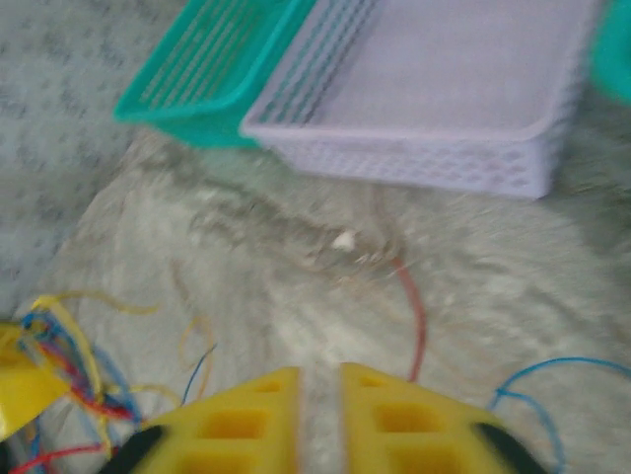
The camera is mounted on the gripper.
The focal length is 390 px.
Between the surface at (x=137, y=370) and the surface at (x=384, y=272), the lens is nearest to the surface at (x=384, y=272).
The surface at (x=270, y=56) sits 35 cm from the camera.
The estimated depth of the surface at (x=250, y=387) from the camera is 8 cm.
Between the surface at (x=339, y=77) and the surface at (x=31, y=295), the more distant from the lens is the surface at (x=31, y=295).
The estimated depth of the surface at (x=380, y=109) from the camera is 39 cm.
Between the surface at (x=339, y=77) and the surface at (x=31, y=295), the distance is 57 cm.
